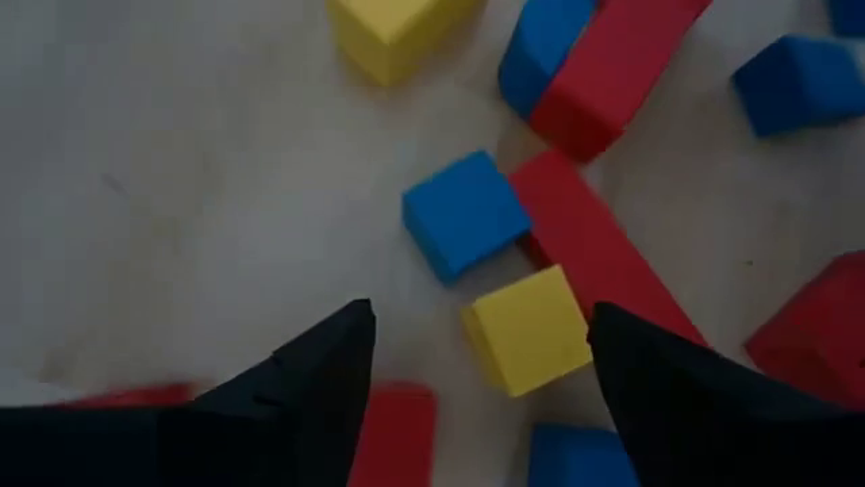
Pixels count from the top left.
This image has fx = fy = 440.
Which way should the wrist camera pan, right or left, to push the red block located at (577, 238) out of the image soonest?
Left
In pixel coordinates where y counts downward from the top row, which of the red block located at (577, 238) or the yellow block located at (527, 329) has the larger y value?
The yellow block
